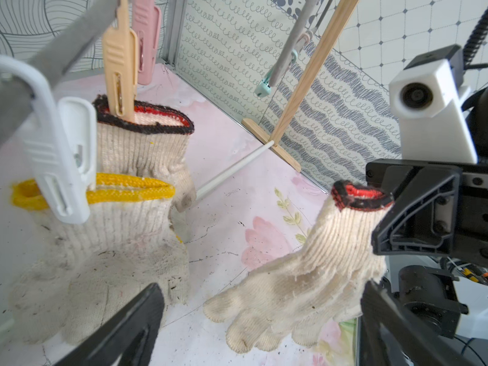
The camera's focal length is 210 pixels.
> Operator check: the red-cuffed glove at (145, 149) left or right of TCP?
left
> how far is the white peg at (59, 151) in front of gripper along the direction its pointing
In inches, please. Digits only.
0.5
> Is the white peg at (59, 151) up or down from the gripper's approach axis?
up
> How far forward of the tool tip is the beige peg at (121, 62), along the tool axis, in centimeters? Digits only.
7.4
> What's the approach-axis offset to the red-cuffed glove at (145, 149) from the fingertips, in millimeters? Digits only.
94
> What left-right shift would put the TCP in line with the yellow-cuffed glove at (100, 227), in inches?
3.9 to the left
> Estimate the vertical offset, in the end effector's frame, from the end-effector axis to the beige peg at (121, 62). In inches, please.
3.5 up
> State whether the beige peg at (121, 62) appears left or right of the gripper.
left
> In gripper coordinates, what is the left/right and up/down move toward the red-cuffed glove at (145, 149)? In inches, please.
3.7 to the left; 1.3 up
